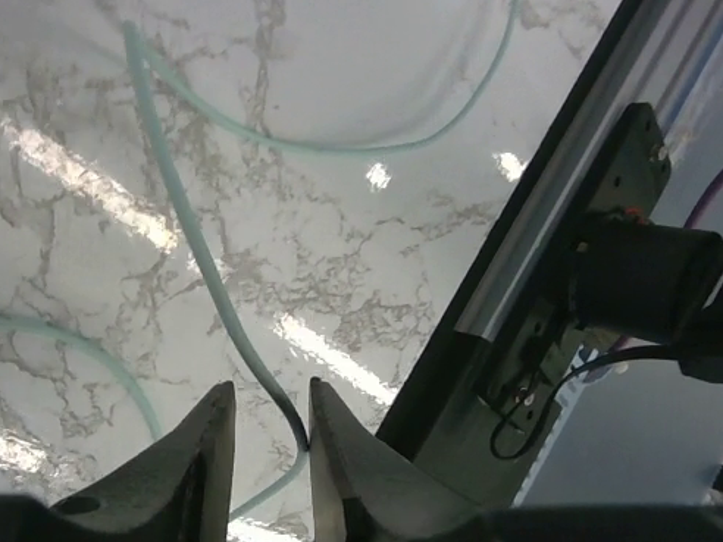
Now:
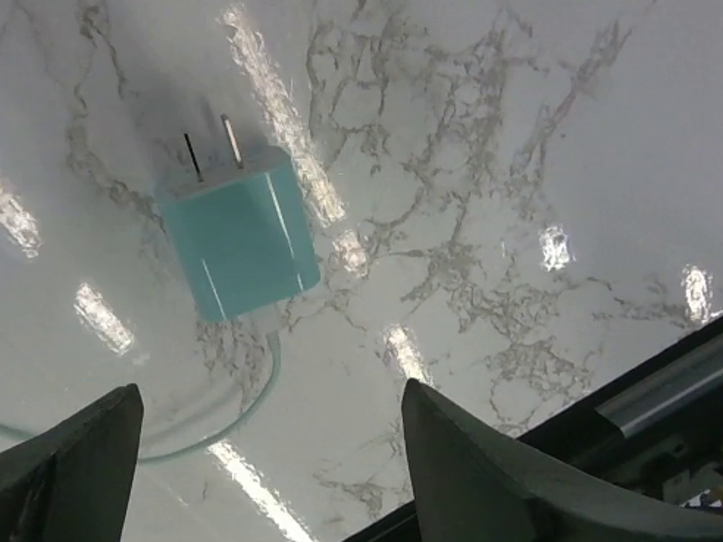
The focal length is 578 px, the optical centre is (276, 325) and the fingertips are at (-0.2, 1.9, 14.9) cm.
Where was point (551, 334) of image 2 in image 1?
[373, 289]
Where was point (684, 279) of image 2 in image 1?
[462, 182]
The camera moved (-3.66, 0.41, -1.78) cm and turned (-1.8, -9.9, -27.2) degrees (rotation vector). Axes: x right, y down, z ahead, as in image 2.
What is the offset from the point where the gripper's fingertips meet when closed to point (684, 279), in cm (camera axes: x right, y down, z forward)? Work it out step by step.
Same point in image 1: (462, 182)
Lens distortion: too large to triangulate
Depth ≈ 26.5 cm
Right of the camera ≈ 19.0 cm
Down from the camera ≈ -2.1 cm
Offset = (right, down, depth) − fingertips = (19.0, -2.1, 26.5) − (-0.2, 1.9, 14.9) = (19.2, -4.0, 11.6) cm
Between the fingers? no
